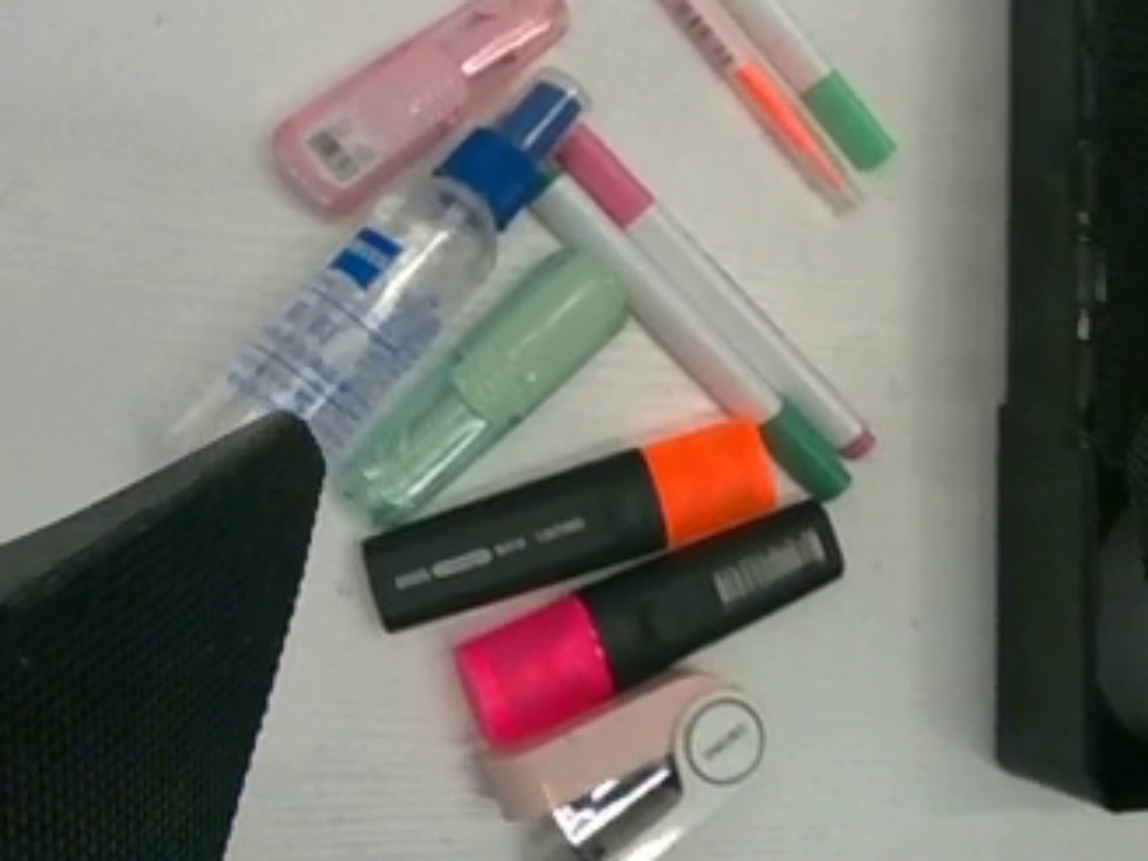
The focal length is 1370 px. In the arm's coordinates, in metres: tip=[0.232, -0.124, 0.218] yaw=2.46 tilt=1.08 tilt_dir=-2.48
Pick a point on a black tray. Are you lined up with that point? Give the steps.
Black tray: pixel (1048, 141)
Where the gripper would land if lowered vertically: (416, 539)
Error right in the picture ≈ 0.169 m
Error up in the picture ≈ 0.113 m
Picture right, in the arm's axes = (cos(yaw), sin(yaw)) = (cos(2.46), sin(2.46)) = (-0.777, 0.630)
Picture up, in the arm's axes = (-sin(yaw), cos(yaw)) = (-0.630, -0.777)
Move = error right × picture right + error up × picture up = 0.169 × (-0.777, 0.630) + 0.113 × (-0.630, -0.777) = (-0.203, 0.019) m
New position = tip + move = (0.232, -0.124) + (-0.203, 0.019) = (0.029, -0.105) m
Distance to move = √((-0.203)² + 0.019²) = 0.204 m
Lined up (within 0.02 m)? 0.204 ≥ 0.02, so no
